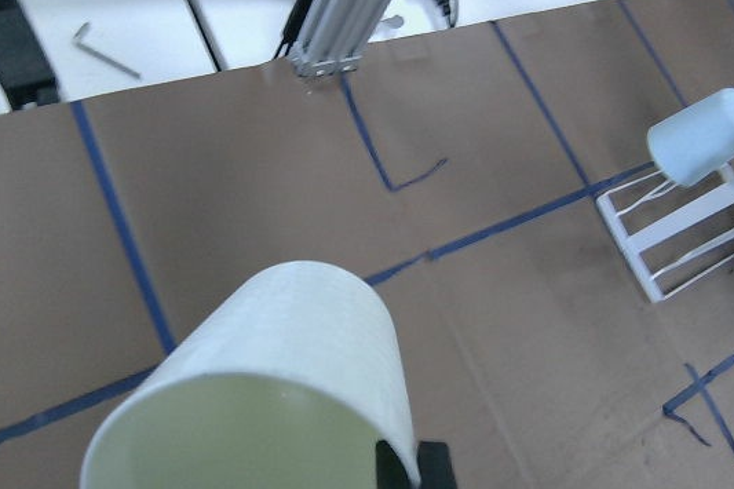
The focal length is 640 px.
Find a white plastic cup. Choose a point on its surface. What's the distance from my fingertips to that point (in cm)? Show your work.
Where the fingertips would meet: at (420, 479), depth ≈ 16.0 cm
White plastic cup: at (700, 138), depth ≈ 62.3 cm
Ahead = object depth - fingertip depth = 62.3 - 16.0 = 46.3 cm
Right of the fingertips ≈ 30.8 cm
Down from the fingertips ≈ -16.5 cm
Straight-line distance = √(ahead² + right² + down²) = √(46.3² + 30.8² + (-16.5)²) = 58.0 cm
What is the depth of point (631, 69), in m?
0.911
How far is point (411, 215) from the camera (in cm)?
65.0
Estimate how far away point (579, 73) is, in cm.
85.9
